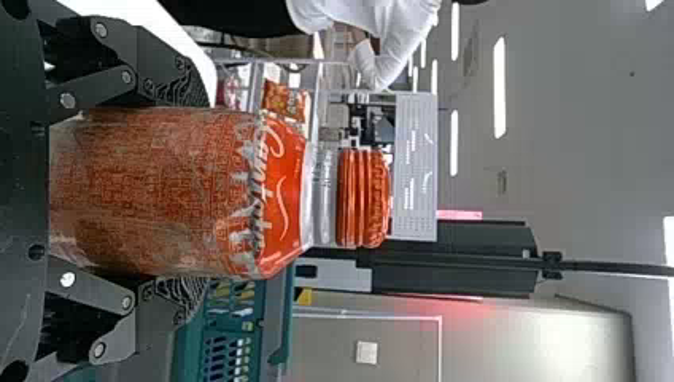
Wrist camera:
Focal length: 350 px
What's the distance to point column 558, row 187 from the camera position? Report lengths in feet. Roughly is fine.
It's about 9 ft away.
What's the distance to point column 652, row 284 from the camera position? Report lengths in feet. Roughly is fine.
It's about 6 ft away.
What's the distance to point column 520, row 78 from the camera position? Report lengths in feet. Roughly is fine.
It's about 12 ft away.
What's the distance to point column 542, row 23 from the camera position? Report lengths in feet. Roughly is fine.
It's about 11 ft away.
What's the distance to point column 553, row 212 from the camera position? Report lengths in feet. Roughly is fine.
It's about 10 ft away.
What's the distance to point column 555, row 288 from the camera position? Report lengths in feet. Roughly is fine.
It's about 9 ft away.
